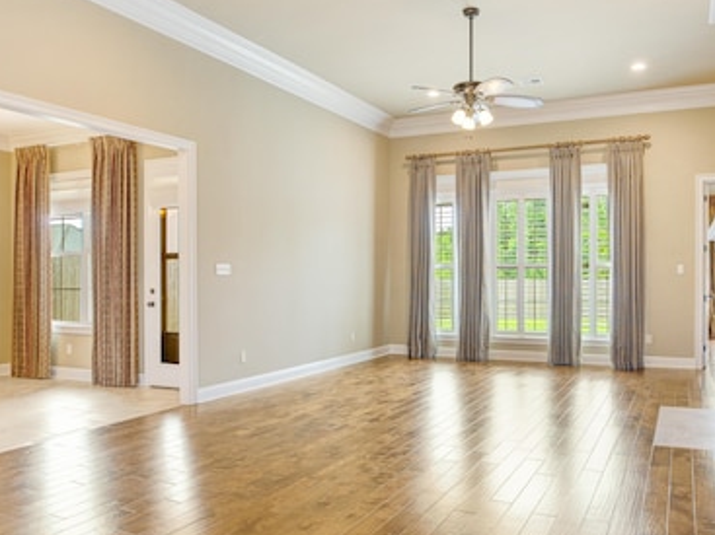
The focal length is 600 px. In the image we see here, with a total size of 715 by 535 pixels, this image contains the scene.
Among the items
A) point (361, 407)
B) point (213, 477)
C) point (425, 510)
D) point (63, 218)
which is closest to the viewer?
point (425, 510)

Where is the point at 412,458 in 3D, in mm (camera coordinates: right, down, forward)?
(373, 1261, 3925)

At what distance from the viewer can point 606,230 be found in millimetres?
7737

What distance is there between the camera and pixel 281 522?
2985 mm

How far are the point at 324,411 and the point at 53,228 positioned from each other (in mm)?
5026

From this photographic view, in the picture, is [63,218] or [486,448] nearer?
[486,448]

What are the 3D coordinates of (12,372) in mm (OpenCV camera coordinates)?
(-4312, 1354, 8416)

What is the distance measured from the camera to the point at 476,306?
27.2ft

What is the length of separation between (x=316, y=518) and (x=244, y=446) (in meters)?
1.49

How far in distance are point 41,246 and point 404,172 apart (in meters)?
4.86

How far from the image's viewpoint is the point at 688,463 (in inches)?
137

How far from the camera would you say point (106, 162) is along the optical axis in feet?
24.4

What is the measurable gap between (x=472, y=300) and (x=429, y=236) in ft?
3.84

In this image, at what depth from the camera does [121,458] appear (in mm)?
4258

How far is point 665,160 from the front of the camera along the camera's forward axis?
7242 millimetres

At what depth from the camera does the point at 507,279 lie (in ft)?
27.4

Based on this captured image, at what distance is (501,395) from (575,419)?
115cm

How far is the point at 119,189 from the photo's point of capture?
7.35 m

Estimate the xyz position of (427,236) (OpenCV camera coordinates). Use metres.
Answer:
(1.06, -0.45, 8.76)

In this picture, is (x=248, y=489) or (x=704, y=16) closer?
(x=248, y=489)

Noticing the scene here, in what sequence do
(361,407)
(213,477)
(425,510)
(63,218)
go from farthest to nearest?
(63,218) > (361,407) > (213,477) > (425,510)

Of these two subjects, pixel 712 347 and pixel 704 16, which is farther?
pixel 712 347

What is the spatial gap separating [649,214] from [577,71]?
2143 mm
